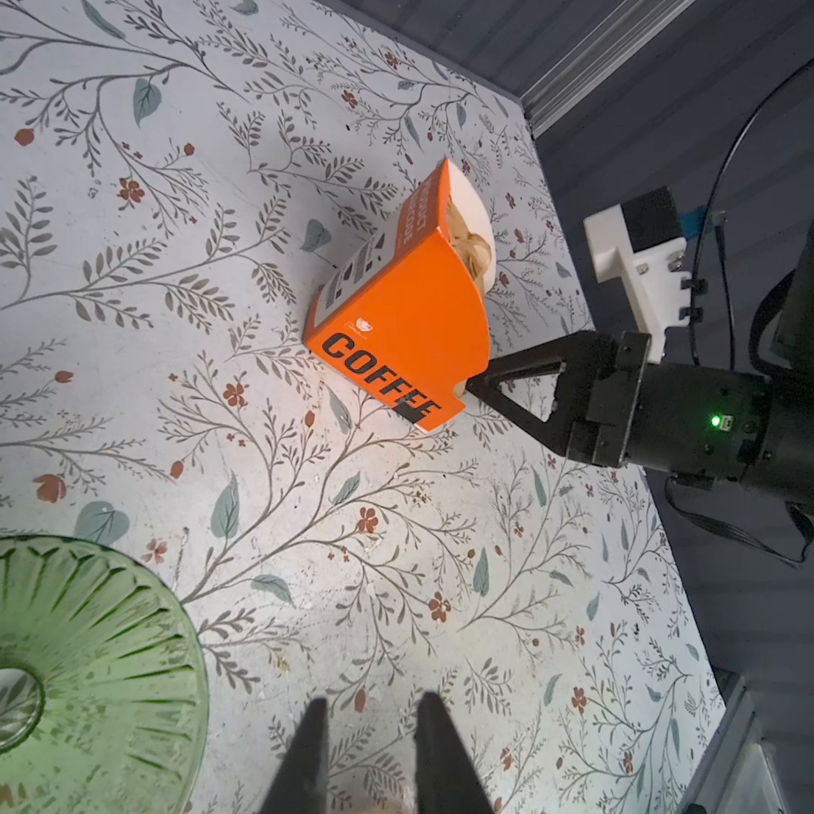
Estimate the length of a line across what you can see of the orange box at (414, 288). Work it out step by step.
Actual size ≈ 9.1 cm
Opposite edges: (367, 242), (487, 359)
Size in pixels = √((487 - 367)² + (359 - 242)²) = 168 px
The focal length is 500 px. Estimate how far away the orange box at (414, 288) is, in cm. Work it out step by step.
Distance = focal length × actual size / size in pixels = 500 × 9.1 / 168 = 27.1 cm
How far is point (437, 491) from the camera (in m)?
0.353
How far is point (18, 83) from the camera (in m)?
0.241
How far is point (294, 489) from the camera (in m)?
0.281
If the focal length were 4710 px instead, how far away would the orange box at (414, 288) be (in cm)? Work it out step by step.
Distance = focal length × actual size / size in pixels = 4710 × 9.1 / 168 = 255.1 cm
